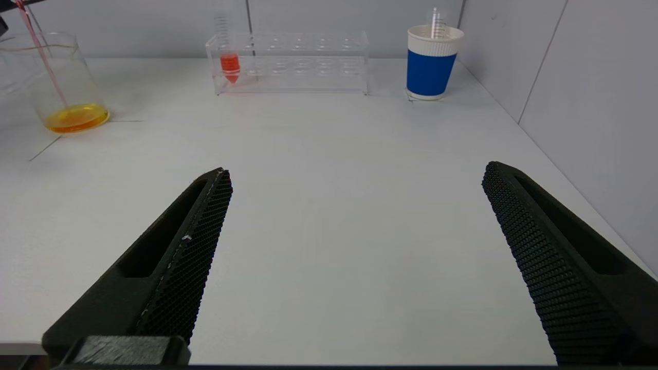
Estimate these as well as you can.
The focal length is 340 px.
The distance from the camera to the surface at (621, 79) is 0.29 meters.
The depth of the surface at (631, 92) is 0.28 meters.
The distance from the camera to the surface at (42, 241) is 0.28 meters.
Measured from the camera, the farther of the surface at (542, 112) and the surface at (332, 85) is the surface at (332, 85).
